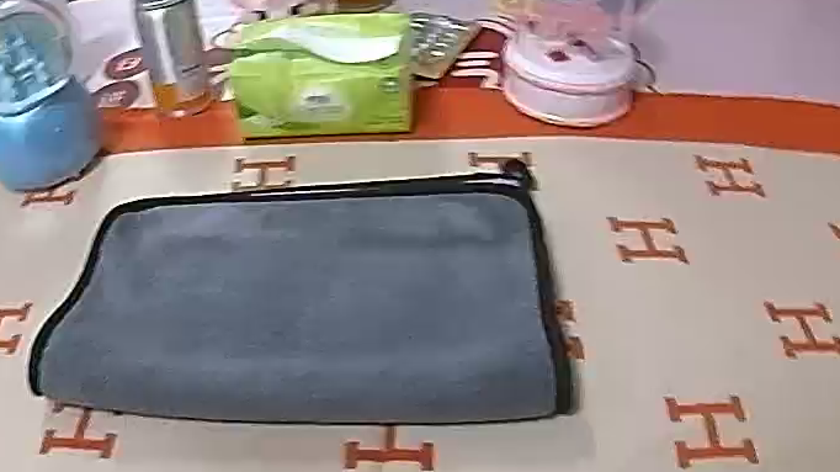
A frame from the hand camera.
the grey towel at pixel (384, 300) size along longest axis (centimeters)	29.4
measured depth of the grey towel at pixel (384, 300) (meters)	0.432
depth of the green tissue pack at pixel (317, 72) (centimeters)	52.4
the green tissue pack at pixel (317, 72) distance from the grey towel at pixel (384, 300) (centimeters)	19.8
